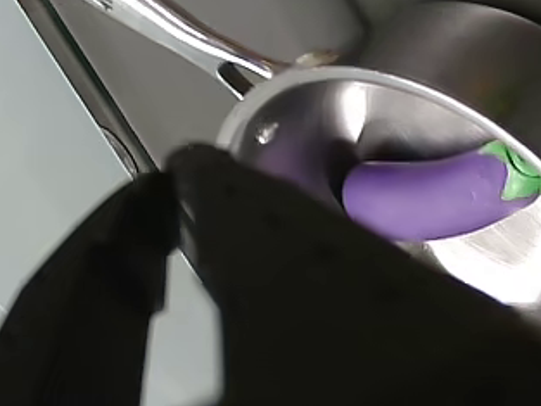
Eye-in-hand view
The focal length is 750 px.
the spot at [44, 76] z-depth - 0.57m
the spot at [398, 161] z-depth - 0.39m
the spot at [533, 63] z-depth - 0.27m
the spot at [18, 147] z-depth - 0.55m
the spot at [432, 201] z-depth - 0.37m
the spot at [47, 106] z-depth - 0.57m
